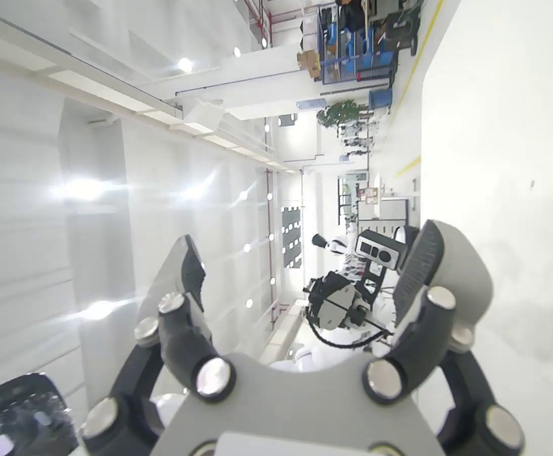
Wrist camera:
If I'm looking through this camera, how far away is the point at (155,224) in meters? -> 5.09 m
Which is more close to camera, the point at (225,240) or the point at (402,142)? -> The point at (402,142)
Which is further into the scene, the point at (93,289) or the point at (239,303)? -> The point at (239,303)
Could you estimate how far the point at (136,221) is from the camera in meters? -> 4.80 m
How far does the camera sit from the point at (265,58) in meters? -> 4.98 m
